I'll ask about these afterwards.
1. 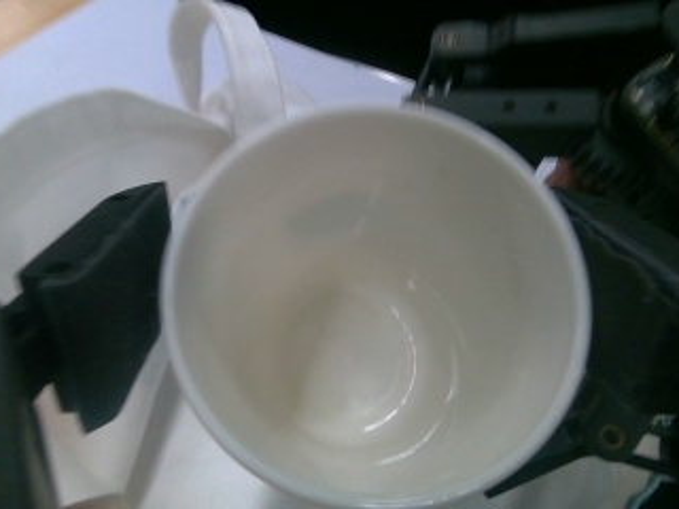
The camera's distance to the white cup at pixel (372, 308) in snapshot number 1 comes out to 12.8 cm.
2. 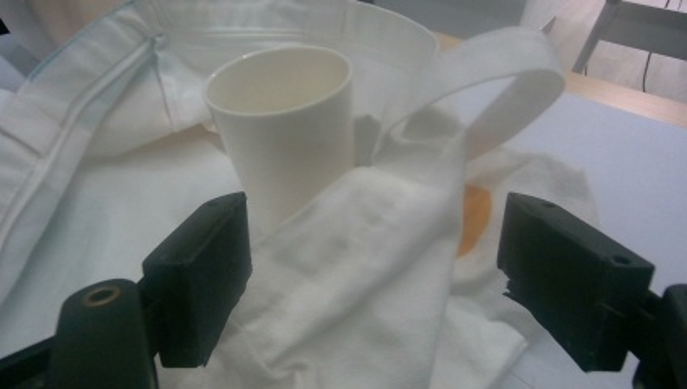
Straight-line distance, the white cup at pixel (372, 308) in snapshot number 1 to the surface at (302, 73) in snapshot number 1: 33.1 cm.
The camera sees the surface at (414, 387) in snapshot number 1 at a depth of 11.4 cm.
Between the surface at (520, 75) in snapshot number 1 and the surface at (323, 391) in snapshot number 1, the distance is 10.0 cm.
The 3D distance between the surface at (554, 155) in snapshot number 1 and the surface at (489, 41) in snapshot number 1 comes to 3.6 cm.
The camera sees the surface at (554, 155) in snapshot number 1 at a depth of 12.1 cm.
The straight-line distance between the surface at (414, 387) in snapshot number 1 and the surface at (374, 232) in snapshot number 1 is 4.0 cm.
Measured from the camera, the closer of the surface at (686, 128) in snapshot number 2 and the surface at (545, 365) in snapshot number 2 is the surface at (545, 365) in snapshot number 2.
